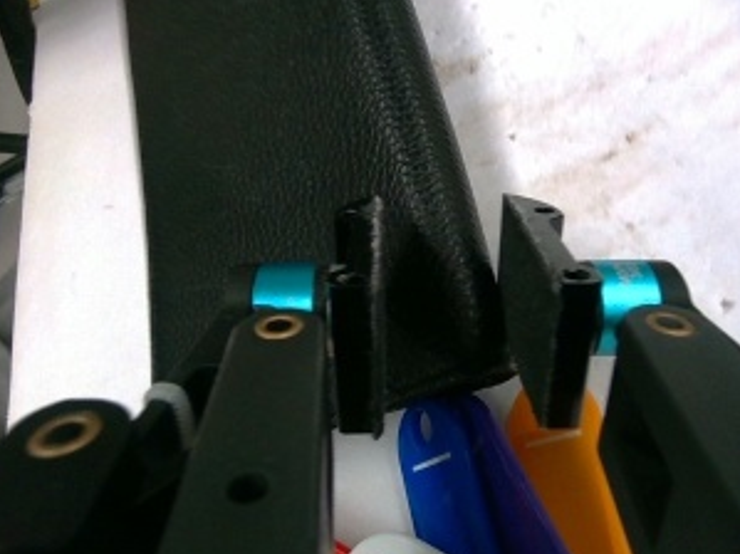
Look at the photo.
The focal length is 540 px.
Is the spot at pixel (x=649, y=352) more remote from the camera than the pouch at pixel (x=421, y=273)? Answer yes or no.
No

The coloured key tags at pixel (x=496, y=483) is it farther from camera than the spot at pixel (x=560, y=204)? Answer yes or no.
No

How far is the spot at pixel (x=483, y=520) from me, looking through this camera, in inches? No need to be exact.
4 in

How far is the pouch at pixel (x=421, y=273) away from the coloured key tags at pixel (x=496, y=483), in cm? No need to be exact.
4 cm

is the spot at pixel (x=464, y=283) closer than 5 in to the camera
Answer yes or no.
Yes

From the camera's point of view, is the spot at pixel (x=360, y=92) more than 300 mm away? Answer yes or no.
No

